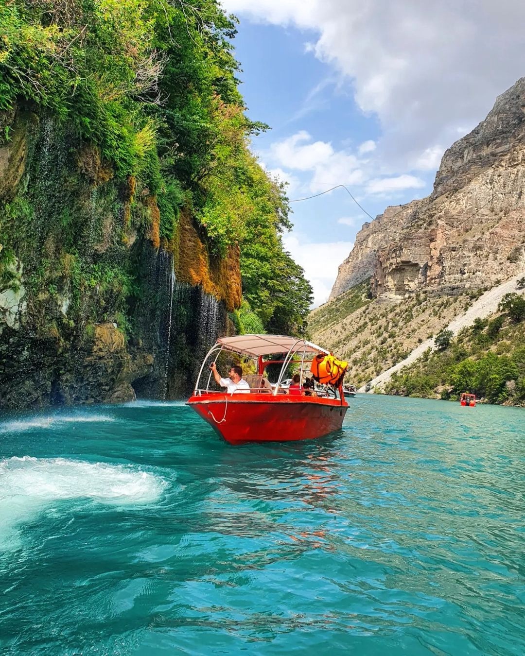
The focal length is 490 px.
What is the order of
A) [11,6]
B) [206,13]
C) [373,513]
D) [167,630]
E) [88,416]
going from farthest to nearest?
[206,13] → [88,416] → [11,6] → [373,513] → [167,630]

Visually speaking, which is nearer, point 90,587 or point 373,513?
point 90,587

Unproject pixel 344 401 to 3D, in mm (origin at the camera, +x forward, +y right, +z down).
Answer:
(16422, 2747, 2456)

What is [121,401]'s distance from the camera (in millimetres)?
18141

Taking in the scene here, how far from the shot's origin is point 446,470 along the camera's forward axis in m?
9.99

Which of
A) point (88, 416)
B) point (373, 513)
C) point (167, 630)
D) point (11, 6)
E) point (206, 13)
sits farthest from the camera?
point (206, 13)

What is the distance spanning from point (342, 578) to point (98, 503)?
3.08 meters

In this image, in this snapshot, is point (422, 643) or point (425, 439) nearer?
point (422, 643)

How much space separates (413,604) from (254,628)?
1.33 meters

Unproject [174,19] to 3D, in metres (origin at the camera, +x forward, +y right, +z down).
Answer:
(19.20, -3.44, -12.03)

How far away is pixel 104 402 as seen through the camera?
17453 millimetres

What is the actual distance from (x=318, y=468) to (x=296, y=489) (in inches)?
76.1

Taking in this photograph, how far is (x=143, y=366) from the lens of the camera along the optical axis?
19.2 metres

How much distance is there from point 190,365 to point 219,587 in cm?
1958

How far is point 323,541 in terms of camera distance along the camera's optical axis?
16.9 ft

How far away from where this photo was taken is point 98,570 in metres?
4.10

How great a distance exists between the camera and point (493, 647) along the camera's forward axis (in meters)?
3.31

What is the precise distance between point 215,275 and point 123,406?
8.67 m

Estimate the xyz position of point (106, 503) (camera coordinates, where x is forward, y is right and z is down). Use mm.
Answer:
(5902, -1873, 2106)

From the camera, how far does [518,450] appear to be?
14172 mm

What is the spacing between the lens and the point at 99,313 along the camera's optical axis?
1526 cm

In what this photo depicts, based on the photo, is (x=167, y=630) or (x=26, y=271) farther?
(x=26, y=271)

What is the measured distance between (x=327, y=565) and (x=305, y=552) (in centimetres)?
32
